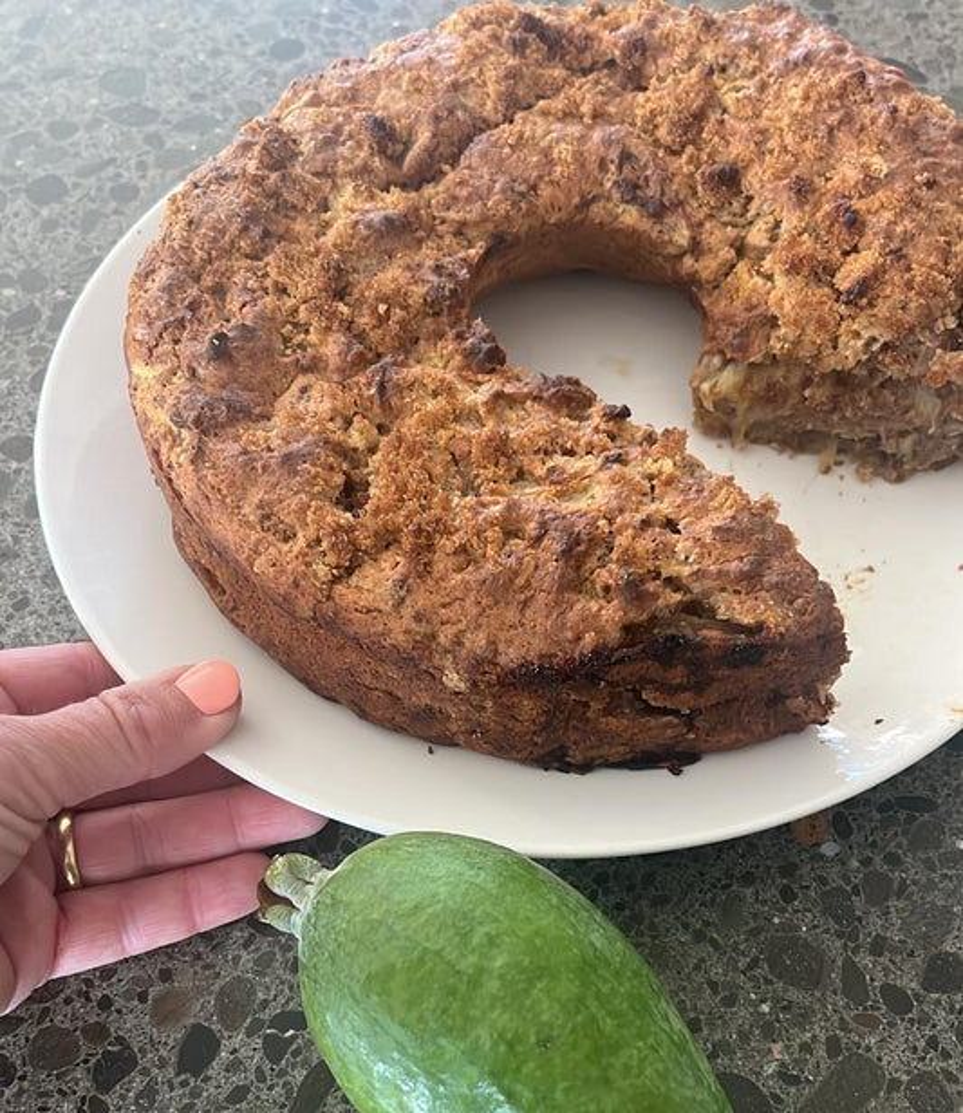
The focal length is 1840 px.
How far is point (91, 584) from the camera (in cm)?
40.7
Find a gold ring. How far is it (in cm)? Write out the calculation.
Pixel: (65, 851)
Edge pixels: (60, 812), (69, 888)
Apparent size = sqrt((69 - 60)^2 + (888 - 812)^2) = 77 px
True size: about 1.7 cm
Distance = focal length * true size / apparent size = 1840 * 1.7 / 77 = 40.6 cm
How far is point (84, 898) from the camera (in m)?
0.393
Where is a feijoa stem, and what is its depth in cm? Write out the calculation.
Pixel: (289, 891)
Edge pixels: (273, 925), (306, 855)
Apparent size = sqrt((306 - 273)^2 + (925 - 855)^2) = 77 px
True size: about 1.4 cm
Distance = focal length * true size / apparent size = 1840 * 1.4 / 77 = 33.5 cm
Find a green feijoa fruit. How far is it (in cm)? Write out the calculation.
Pixel: (479, 989)
Edge pixels: (266, 884), (729, 1104)
Apparent size = sqrt((729 - 266)^2 + (1104 - 884)^2) = 513 px
True size: about 8.6 cm
Distance = focal length * true size / apparent size = 1840 * 8.6 / 513 = 30.8 cm
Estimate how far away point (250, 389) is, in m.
0.397
